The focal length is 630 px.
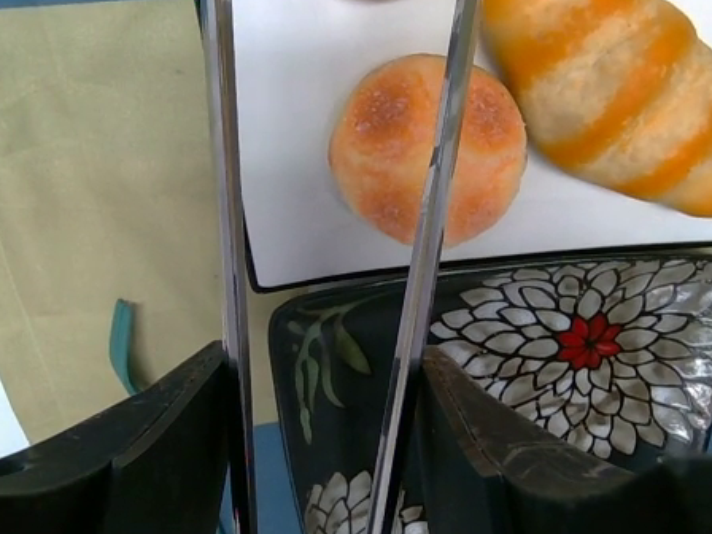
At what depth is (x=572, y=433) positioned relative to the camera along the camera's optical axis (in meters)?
0.304

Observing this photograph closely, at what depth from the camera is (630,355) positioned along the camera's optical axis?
0.921 feet

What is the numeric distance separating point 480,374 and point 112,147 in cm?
18.5

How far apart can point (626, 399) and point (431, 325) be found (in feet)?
0.341

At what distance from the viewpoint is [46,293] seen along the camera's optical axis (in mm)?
269

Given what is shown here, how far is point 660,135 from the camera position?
20.2cm

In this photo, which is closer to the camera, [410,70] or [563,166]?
[410,70]

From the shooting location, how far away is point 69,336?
0.917 ft

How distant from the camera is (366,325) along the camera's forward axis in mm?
264

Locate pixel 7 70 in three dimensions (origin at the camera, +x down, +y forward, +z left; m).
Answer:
(-0.071, 0.226, 0.127)

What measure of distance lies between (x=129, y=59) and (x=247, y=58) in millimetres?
44

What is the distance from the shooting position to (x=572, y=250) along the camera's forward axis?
0.832 ft

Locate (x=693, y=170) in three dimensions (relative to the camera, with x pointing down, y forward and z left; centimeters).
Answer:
(-3.2, 20.9, -11.3)

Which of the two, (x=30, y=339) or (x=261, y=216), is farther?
(x=30, y=339)

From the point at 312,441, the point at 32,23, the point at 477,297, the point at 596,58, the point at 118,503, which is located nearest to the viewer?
the point at 118,503

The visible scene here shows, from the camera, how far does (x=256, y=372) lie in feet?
0.943

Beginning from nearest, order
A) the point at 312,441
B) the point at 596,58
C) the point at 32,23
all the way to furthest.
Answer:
the point at 596,58
the point at 32,23
the point at 312,441

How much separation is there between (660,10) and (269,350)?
0.183m

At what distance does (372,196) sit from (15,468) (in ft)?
0.504

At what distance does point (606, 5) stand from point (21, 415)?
304mm

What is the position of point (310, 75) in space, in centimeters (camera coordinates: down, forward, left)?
(-6.7, 22.1, 1.6)

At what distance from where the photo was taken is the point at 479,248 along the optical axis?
0.250 m

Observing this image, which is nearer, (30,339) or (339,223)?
(339,223)
